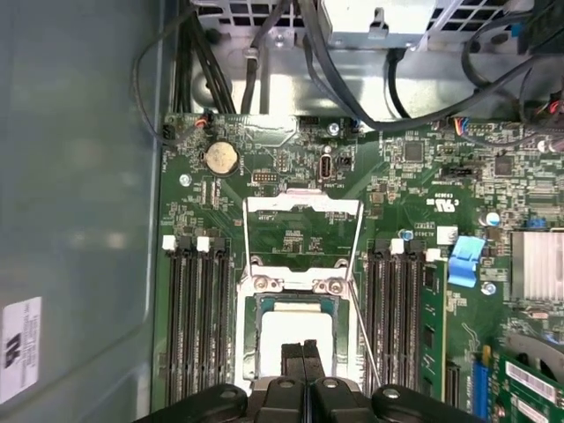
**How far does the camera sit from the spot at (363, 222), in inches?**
approximately 8.7 inches

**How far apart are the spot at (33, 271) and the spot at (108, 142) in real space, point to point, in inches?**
approximately 2.9 inches

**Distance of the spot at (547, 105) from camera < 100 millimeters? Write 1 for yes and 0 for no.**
0

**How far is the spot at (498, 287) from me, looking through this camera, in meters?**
approximately 0.219 meters

